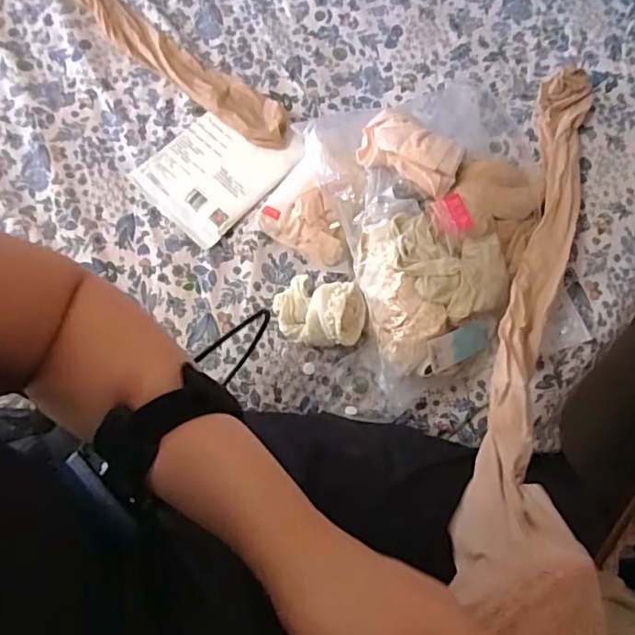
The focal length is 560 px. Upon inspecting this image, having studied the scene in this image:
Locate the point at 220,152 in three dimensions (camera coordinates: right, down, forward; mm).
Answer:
(-106, -188, 656)

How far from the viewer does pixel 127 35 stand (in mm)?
732

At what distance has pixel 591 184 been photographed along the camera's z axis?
608mm

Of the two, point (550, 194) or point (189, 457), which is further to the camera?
point (550, 194)

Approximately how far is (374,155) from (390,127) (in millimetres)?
33

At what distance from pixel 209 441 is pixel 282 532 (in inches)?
2.30

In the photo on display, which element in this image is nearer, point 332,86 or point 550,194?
point 550,194

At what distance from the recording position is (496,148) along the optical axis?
2.082ft

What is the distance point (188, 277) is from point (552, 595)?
471 millimetres

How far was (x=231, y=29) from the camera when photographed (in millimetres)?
728

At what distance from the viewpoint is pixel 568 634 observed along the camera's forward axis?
273 mm

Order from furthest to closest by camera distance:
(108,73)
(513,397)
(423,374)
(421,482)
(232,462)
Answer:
(108,73)
(423,374)
(421,482)
(513,397)
(232,462)

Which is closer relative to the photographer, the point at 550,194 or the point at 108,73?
the point at 550,194

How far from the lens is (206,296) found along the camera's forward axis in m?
0.619

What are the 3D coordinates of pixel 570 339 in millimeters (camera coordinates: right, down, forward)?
(262, 23, 555)

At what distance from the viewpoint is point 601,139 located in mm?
624

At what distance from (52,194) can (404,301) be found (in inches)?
16.67

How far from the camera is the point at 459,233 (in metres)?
0.534

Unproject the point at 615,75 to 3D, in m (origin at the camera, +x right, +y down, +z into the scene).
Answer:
(0.367, -0.298, 0.643)

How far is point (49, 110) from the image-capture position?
2.341 feet

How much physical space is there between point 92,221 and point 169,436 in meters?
0.432

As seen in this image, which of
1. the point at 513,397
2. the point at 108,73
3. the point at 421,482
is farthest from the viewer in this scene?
the point at 108,73

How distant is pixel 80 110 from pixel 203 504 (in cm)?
58.9
